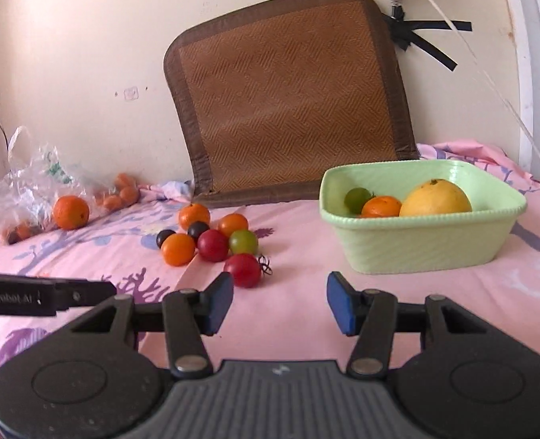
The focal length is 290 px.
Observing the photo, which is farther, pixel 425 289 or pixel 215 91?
pixel 215 91

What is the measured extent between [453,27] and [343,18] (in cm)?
17.6

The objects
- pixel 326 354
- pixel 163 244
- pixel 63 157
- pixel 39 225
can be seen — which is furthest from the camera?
pixel 63 157

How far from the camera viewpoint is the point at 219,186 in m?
0.519

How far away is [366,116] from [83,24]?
0.617 metres

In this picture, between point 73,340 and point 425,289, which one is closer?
point 73,340

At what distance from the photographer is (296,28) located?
0.397m

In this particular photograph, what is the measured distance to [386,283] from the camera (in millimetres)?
204

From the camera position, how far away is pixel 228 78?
45.5cm

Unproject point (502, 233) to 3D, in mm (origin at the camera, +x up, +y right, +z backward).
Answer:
(-12, 173, -173)

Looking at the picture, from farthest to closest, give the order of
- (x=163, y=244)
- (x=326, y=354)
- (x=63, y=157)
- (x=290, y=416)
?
(x=63, y=157) > (x=163, y=244) > (x=326, y=354) > (x=290, y=416)

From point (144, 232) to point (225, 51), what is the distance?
12.37 inches

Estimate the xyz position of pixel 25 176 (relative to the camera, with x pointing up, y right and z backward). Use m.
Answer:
(0.082, -0.506, -0.457)

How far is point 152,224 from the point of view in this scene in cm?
40.3

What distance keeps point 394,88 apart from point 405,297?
1.158ft

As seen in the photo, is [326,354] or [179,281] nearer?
[326,354]

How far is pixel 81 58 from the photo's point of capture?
48.1cm

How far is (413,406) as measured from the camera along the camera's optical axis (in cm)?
4.1

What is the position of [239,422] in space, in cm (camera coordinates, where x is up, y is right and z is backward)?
(-3.4, -0.5, -4.1)

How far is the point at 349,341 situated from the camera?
0.161 metres

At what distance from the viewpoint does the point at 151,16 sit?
0.432 meters

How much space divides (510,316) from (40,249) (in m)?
0.568

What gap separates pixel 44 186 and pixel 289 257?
533 mm
